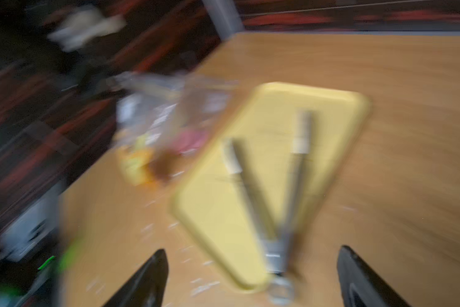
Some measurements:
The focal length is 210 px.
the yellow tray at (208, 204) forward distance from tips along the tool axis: 7.4 inches.
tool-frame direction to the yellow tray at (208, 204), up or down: Down.
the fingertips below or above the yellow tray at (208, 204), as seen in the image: Below.
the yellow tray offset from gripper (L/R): 2.6 inches to the left.
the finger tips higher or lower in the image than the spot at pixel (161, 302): Higher.
